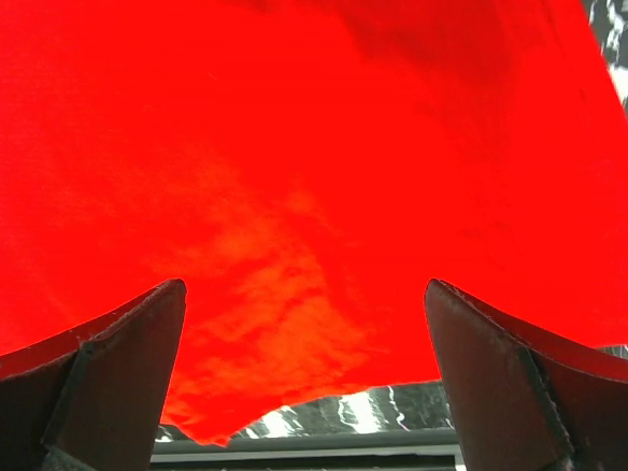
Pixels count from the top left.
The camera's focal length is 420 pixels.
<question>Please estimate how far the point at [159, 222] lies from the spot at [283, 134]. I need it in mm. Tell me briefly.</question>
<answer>Roughly 116mm in a straight line.</answer>
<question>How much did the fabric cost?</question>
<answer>I can't tell the fabric's price from a photo.</answer>
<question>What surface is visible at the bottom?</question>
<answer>dark, marbled surface with white veins</answer>
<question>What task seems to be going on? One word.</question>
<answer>Folding</answer>
